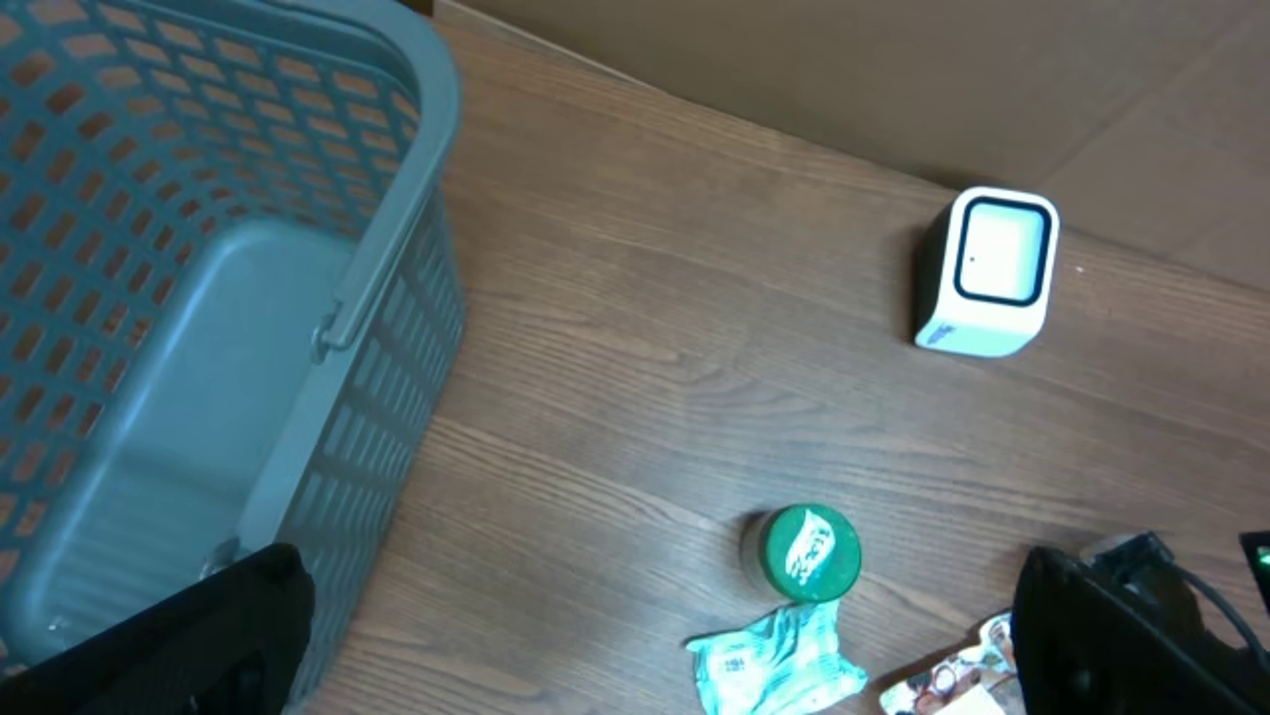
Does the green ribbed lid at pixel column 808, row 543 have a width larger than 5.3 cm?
Yes.
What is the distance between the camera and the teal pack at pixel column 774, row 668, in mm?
467 mm.
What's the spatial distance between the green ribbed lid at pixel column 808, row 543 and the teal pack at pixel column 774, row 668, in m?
0.107 m.
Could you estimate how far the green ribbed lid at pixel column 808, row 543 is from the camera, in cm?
43.5 cm.
